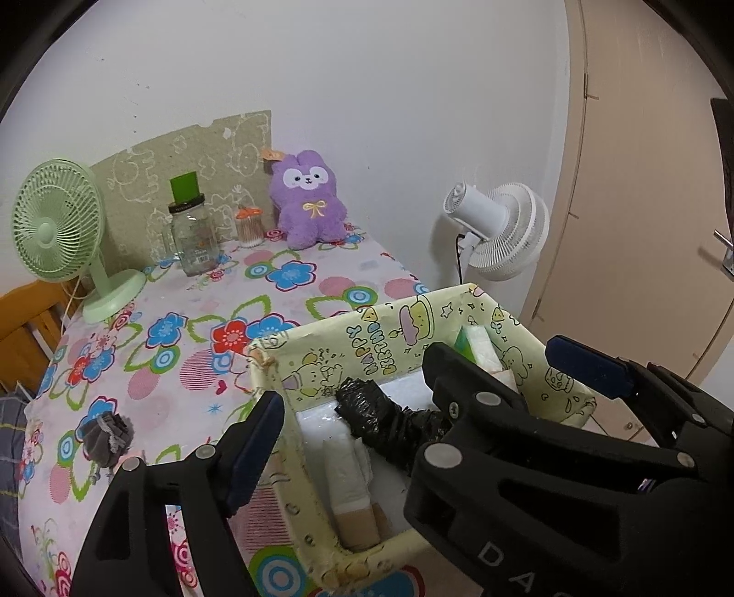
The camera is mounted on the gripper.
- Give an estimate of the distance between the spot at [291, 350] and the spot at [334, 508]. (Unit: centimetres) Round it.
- 12cm
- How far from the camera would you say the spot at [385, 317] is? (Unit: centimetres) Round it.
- 21cm
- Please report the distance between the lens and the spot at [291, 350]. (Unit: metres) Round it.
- 0.19m
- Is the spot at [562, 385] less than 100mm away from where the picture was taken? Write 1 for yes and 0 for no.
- 0
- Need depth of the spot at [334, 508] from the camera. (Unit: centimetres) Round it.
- 16cm
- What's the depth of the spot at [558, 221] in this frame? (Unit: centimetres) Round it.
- 91cm
